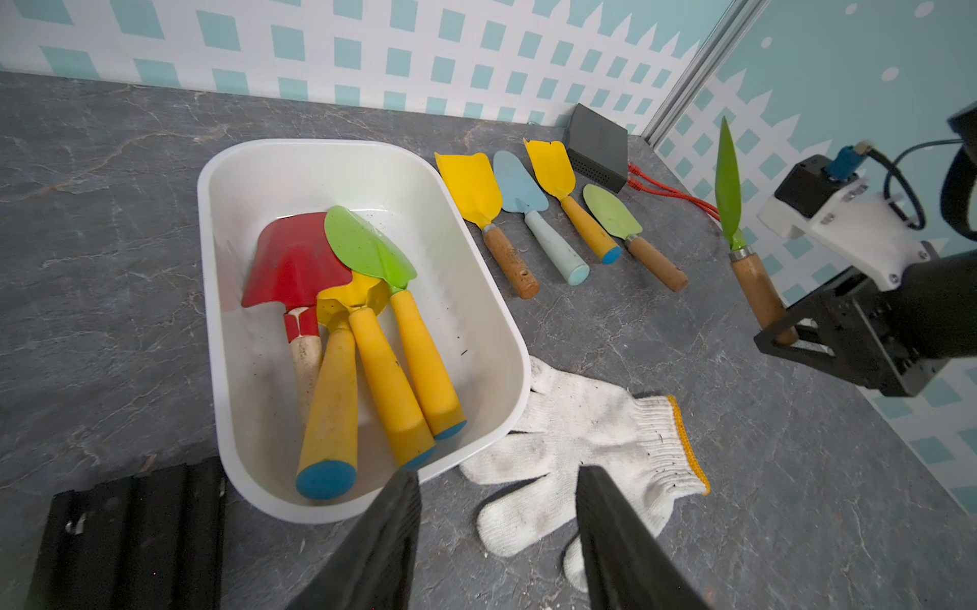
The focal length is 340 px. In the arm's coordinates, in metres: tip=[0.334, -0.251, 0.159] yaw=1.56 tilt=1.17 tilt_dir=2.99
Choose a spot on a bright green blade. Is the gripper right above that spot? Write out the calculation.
Bright green blade: pixel (368, 252)
Spot straight below the gripper: (413, 541)
Offset right in the image ~ -0.065 m
Offset up in the image ~ 0.164 m
Image right, in the arm's axes = (cos(yaw), sin(yaw)) = (cos(1.56), sin(1.56)) = (0.011, 1.000)
Image up, in the arm's axes = (-sin(yaw), cos(yaw)) = (-1.000, 0.011)
Move = offset right * image right + offset up * image up = -0.065 * (0.011, 1.000) + 0.164 * (-1.000, 0.011) = (-0.165, -0.063) m
Goal = tip + move = (0.334, -0.251) + (-0.165, -0.063) = (0.169, -0.314) m
Length of the move = sqrt((-0.165)**2 + (-0.063)**2) = 0.177 m
Lined up (within 0.02 m)? 0.177 >= 0.02, so no
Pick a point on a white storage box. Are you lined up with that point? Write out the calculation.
White storage box: pixel (266, 181)
Spot straight below the gripper: (413, 541)
Offset right in the image ~ -0.148 m
Offset up in the image ~ 0.202 m
Image right, in the arm's axes = (cos(yaw), sin(yaw)) = (cos(1.56), sin(1.56)) = (0.011, 1.000)
Image up, in the arm's axes = (-sin(yaw), cos(yaw)) = (-1.000, 0.011)
Move = offset right * image right + offset up * image up = -0.148 * (0.011, 1.000) + 0.202 * (-1.000, 0.011) = (-0.204, -0.146) m
Goal = tip + move = (0.334, -0.251) + (-0.204, -0.146) = (0.130, -0.397) m
Length of the move = sqrt((-0.204)**2 + (-0.146)**2) = 0.251 m
Lined up (within 0.02 m)? 0.251 >= 0.02, so no
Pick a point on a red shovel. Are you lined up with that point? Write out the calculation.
Red shovel: pixel (296, 268)
Spot straight below the gripper: (413, 541)
Offset right in the image ~ -0.108 m
Offset up in the image ~ 0.141 m
Image right, in the arm's axes = (cos(yaw), sin(yaw)) = (cos(1.56), sin(1.56)) = (0.011, 1.000)
Image up, in the arm's axes = (-sin(yaw), cos(yaw)) = (-1.000, 0.011)
Move = offset right * image right + offset up * image up = -0.108 * (0.011, 1.000) + 0.141 * (-1.000, 0.011) = (-0.142, -0.106) m
Goal = tip + move = (0.334, -0.251) + (-0.142, -0.106) = (0.192, -0.357) m
Length of the move = sqrt((-0.142)**2 + (-0.106)**2) = 0.177 m
Lined up (within 0.02 m)? 0.177 >= 0.02, so no
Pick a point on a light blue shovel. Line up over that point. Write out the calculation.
Light blue shovel: pixel (524, 200)
Spot straight below the gripper: (413, 541)
Offset right in the image ~ 0.083 m
Offset up in the image ~ 0.323 m
Image right, in the arm's axes = (cos(yaw), sin(yaw)) = (cos(1.56), sin(1.56)) = (0.011, 1.000)
Image up, in the arm's axes = (-sin(yaw), cos(yaw)) = (-1.000, 0.011)
Move = offset right * image right + offset up * image up = 0.083 * (0.011, 1.000) + 0.323 * (-1.000, 0.011) = (-0.322, 0.087) m
Goal = tip + move = (0.334, -0.251) + (-0.322, 0.087) = (0.012, -0.164) m
Length of the move = sqrt((-0.322)**2 + 0.087**2) = 0.334 m
Lined up to begin with (within 0.02 m)? 0.334 >= 0.02, so no
